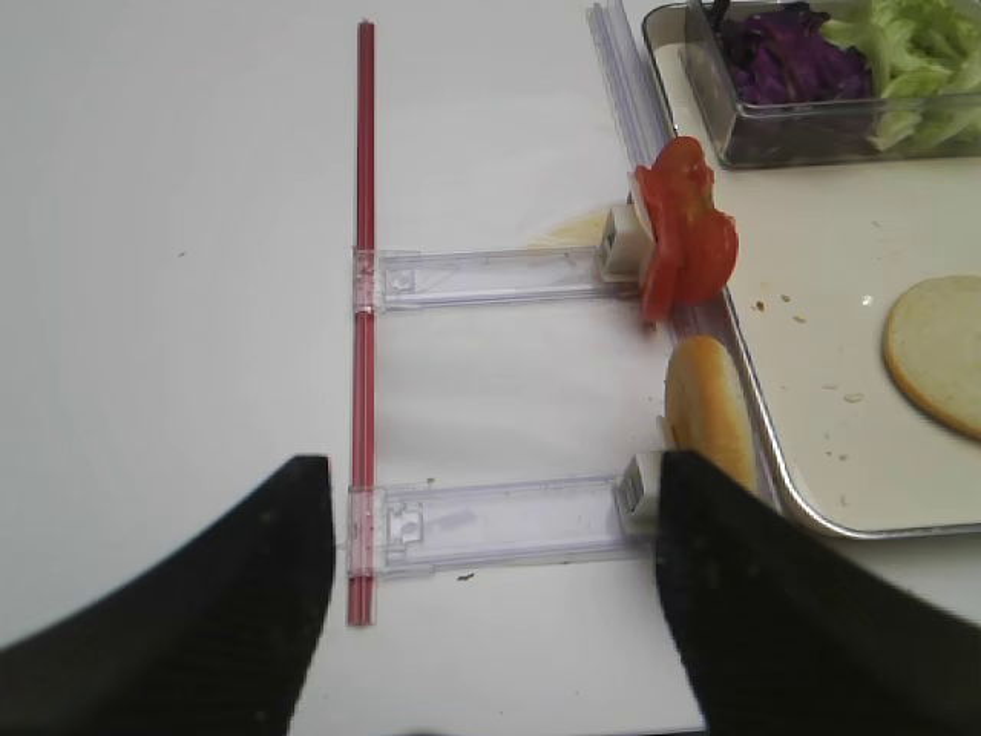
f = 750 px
As seen in the frame, should the tomato slice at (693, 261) be carried up or down to reach the red strip?
Answer: down
Quick check: is the hand left or right of the red strip in the frame?
Answer: right
Which horizontal direction, as seen in the wrist camera image, should the tomato slice be moved so it's aligned with the gripper?
Answer: left
Is the tray at (836, 238) positioned on the right or on the left of the red strip, as seen in the image?
Answer: right
I need the image direction: is the tray at (836, 238) up or down from the red strip in this shot?
Answer: up
